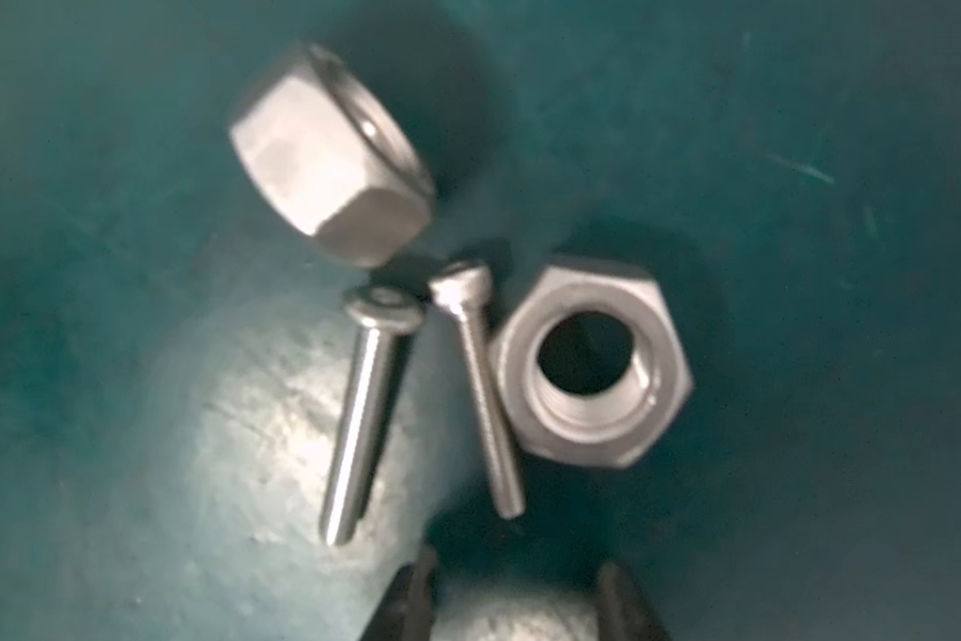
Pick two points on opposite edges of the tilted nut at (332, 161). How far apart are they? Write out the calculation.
Physical size ≈ 2.3 cm
Opposite edges: (265, 87), (407, 244)
Size in the image = √((407 − 265)² + (244 − 87)²) = 212 px
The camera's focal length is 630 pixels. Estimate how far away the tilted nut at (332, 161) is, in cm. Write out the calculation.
Depth = focal length × physical size ÷ size in the image = 630 × 2.3 ÷ 212 = 6.8 cm
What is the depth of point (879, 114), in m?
0.087
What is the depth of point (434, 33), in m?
0.090
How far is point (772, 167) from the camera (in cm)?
8.9
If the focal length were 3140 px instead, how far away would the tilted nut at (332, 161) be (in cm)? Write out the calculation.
Depth = focal length × physical size ÷ size in the image = 3140 × 2.3 ÷ 212 = 34.1 cm
